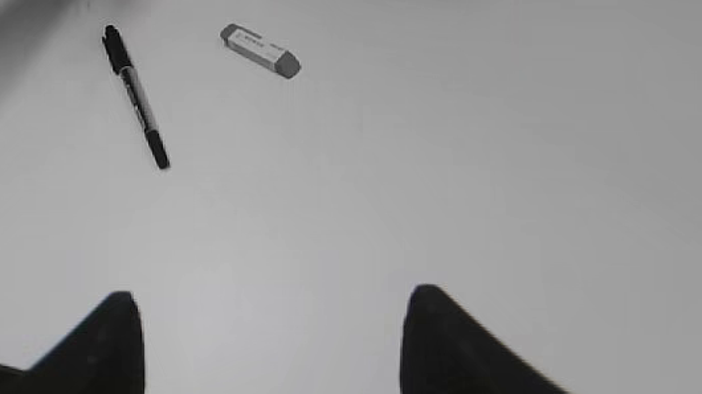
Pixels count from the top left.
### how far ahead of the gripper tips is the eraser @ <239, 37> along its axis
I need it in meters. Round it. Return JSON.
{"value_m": 0.38}

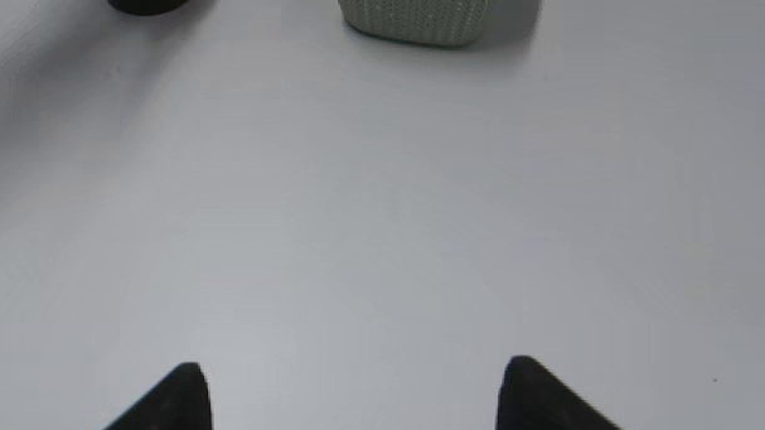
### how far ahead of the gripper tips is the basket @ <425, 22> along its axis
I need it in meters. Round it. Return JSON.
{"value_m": 0.41}

